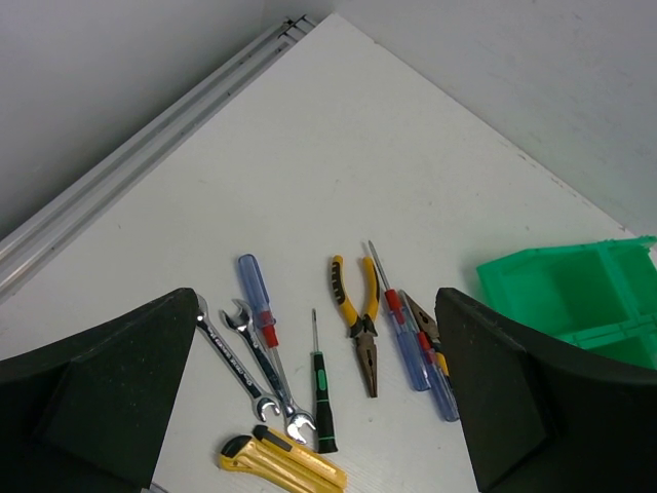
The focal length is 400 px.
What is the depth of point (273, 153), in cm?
51.9
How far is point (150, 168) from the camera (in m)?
0.455
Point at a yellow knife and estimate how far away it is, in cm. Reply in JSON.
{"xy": [282, 462], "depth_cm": 36.7}
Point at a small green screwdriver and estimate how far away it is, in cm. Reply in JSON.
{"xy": [321, 395], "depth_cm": 40.4}
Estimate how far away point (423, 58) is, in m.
0.676
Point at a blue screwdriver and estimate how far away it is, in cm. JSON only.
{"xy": [255, 293], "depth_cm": 42.1}
